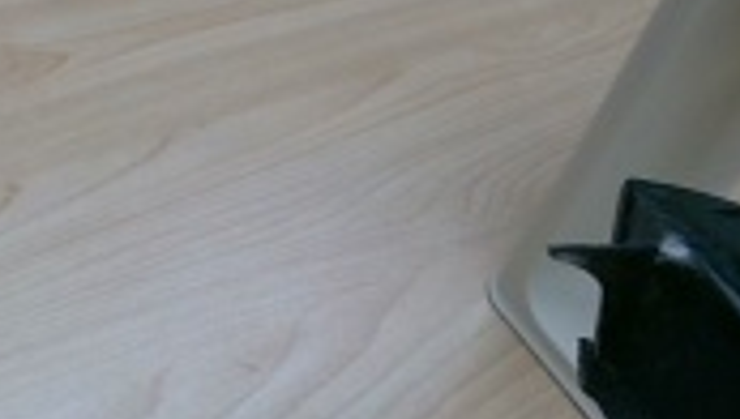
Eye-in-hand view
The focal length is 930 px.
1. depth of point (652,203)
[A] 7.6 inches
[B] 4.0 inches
B
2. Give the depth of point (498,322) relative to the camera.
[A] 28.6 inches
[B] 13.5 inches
B
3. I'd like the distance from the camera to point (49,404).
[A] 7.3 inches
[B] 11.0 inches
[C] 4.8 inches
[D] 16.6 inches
B
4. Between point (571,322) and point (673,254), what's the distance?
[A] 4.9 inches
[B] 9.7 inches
B
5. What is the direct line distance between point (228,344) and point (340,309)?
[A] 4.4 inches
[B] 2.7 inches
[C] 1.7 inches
C
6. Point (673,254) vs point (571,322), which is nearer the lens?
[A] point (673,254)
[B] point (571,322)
A
